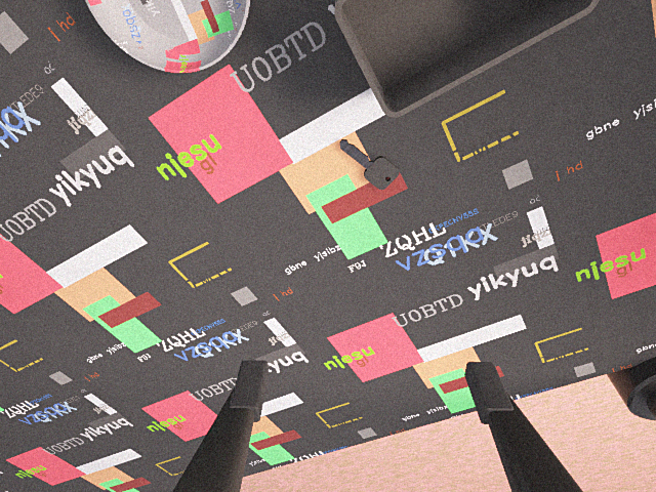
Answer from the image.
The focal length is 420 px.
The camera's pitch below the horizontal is 55 deg.
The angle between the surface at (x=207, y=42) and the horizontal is 36 deg.
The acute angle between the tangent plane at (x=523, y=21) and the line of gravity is 0 deg.
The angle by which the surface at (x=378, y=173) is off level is 0 deg.
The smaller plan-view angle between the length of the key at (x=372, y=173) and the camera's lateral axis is 39 deg.
